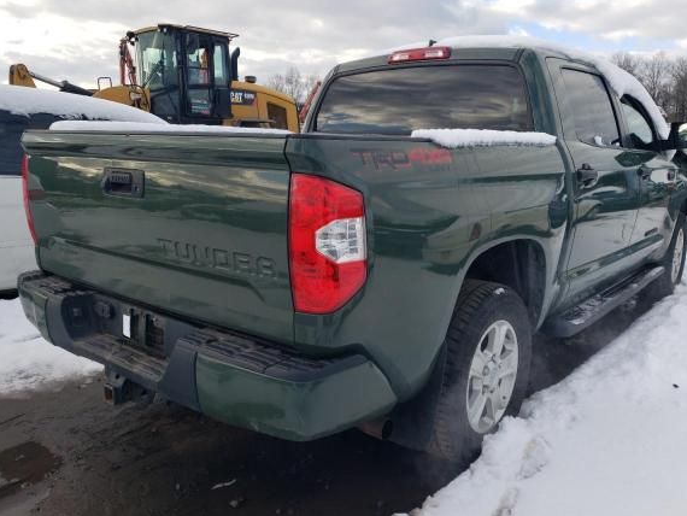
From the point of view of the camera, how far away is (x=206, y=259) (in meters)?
2.13

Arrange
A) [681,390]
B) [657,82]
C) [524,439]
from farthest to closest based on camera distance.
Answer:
[657,82]
[681,390]
[524,439]

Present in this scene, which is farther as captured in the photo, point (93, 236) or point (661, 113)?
point (661, 113)

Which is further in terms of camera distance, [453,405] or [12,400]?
[12,400]

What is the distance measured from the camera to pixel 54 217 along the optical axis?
278cm

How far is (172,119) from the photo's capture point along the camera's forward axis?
11643mm

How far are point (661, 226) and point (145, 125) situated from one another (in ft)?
13.3

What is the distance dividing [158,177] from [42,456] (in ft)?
5.37

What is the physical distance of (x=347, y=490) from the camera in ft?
8.66

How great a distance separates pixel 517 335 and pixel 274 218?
1.53 meters

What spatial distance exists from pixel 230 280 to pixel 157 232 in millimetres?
413

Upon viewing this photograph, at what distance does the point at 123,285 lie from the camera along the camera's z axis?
2518 mm

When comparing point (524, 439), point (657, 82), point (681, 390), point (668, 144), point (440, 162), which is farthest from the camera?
point (657, 82)

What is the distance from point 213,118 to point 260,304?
10.6m

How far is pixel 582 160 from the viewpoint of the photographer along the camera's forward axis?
10.6ft

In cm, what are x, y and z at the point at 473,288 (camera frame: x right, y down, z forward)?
(58, 14, 262)

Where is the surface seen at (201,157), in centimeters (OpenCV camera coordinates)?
(-50, -36, 208)

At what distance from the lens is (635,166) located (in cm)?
396

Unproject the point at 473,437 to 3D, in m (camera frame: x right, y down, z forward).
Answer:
(0.58, 0.80, 2.65)

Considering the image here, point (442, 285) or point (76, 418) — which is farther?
point (76, 418)

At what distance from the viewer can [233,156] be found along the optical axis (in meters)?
1.99

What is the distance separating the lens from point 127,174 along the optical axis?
2.33 m

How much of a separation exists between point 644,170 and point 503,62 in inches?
60.3
